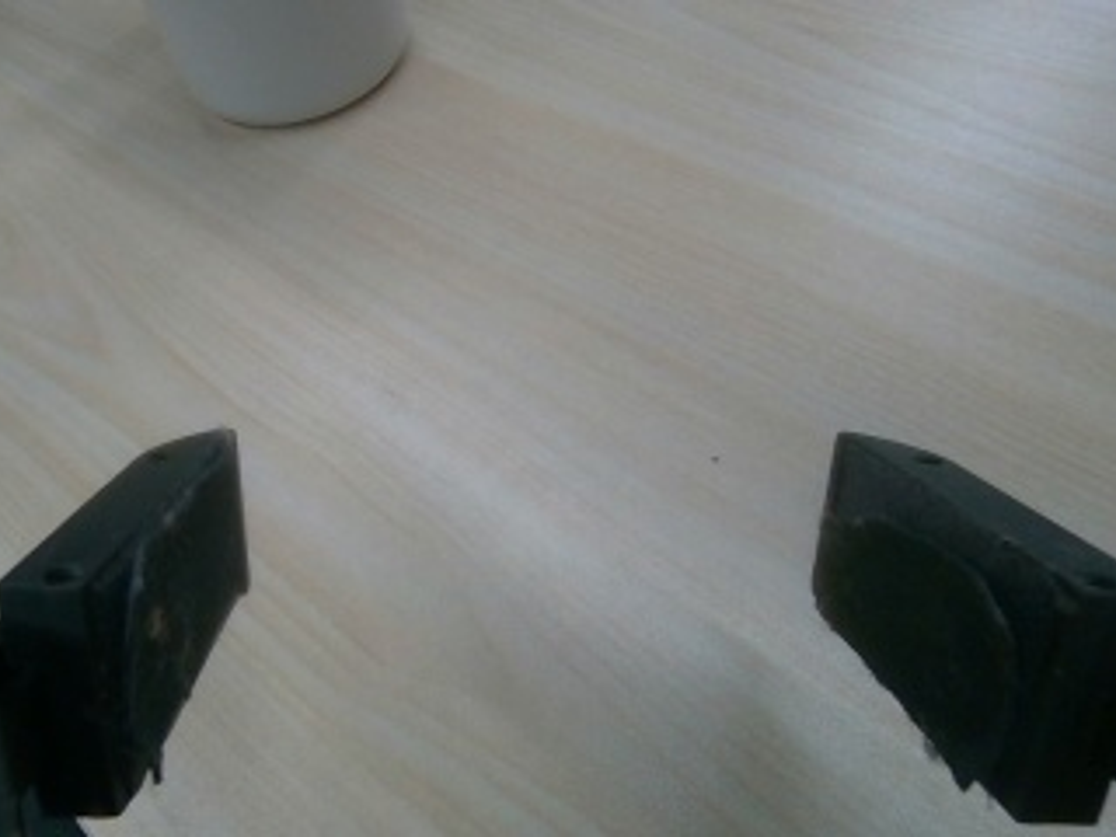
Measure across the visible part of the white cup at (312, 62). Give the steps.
Physical size: about 6.0 cm
Edges: (179, 62), (392, 62)
Apparent size = 392 - 179 = 213 px
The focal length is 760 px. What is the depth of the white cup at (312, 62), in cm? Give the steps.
Distance = focal length * physical size / apparent size = 760 * 6.0 / 213 = 21.4 cm
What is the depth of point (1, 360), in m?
0.189
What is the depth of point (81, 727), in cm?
6.5
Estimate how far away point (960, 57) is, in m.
0.195
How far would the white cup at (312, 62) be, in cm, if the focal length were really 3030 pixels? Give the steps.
Distance = focal length * physical size / apparent size = 3030 * 6.0 / 213 = 85.4 cm
